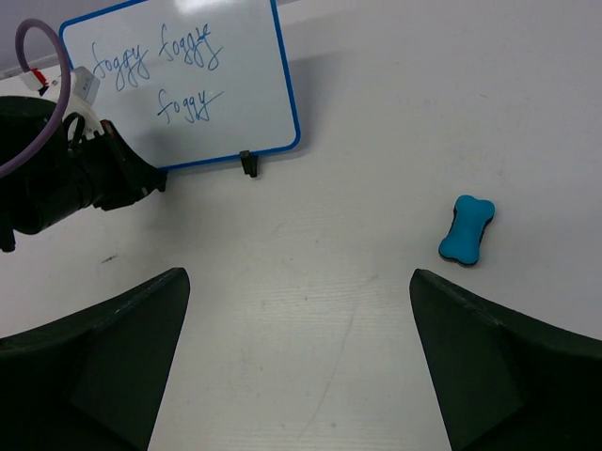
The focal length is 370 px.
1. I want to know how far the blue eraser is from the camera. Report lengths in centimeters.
37.3 cm
